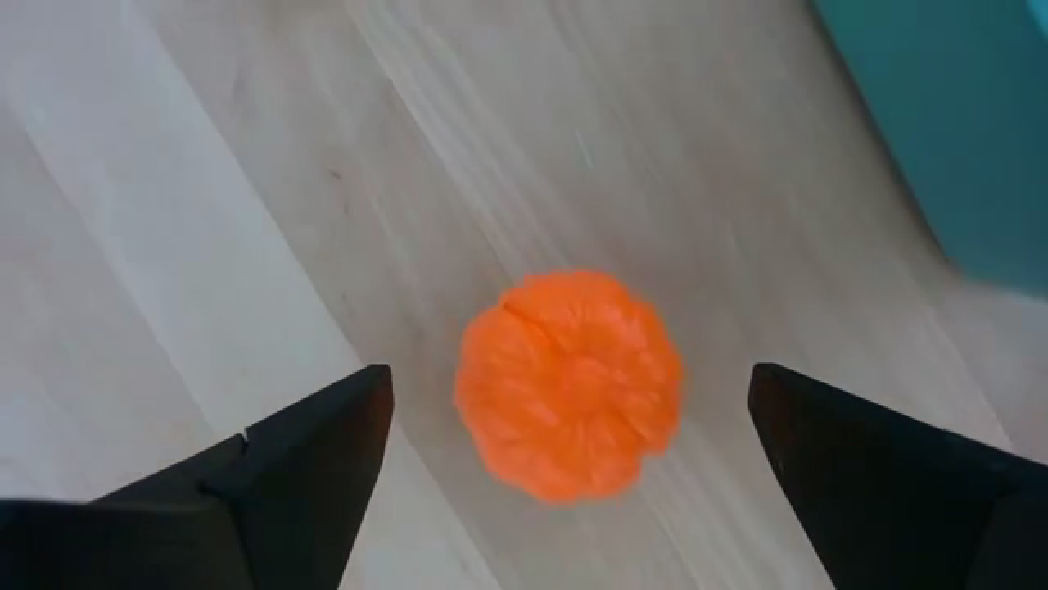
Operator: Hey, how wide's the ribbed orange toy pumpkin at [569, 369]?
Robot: 48 millimeters
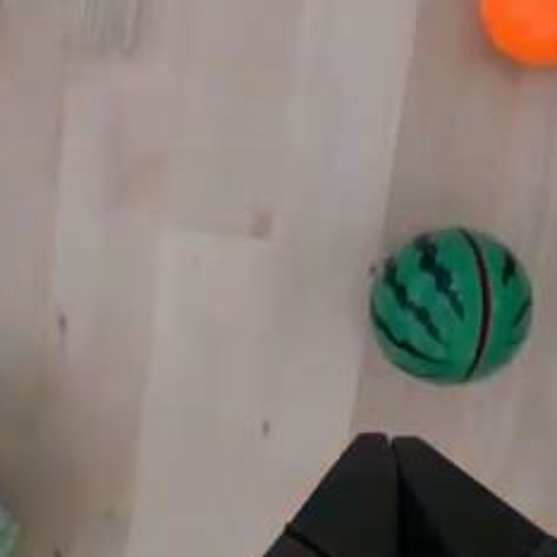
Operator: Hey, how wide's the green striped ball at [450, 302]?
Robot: 59 millimeters
